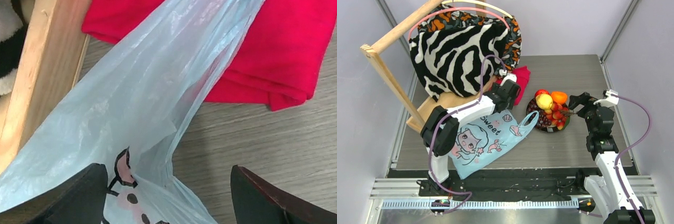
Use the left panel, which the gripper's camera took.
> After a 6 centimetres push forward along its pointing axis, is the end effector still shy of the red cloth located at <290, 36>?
Yes
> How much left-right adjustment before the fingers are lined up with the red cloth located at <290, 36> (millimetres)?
Right: 82 millimetres
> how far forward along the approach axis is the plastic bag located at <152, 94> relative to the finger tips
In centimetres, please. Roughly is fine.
5 centimetres
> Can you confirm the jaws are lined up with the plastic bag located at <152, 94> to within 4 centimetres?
Yes
